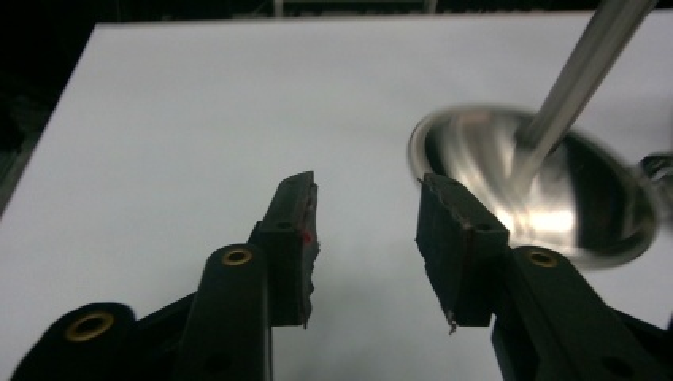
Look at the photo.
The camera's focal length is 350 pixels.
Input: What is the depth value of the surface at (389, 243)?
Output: 0.172 meters
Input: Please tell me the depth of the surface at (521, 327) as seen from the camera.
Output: 0.062 meters
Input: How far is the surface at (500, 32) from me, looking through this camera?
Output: 0.385 meters
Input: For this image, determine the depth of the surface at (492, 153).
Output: 0.221 meters
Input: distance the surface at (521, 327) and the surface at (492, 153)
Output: 0.180 meters
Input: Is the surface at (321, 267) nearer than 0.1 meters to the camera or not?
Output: nope
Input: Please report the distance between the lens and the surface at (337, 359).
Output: 0.132 meters
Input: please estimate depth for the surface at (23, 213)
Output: 0.168 meters
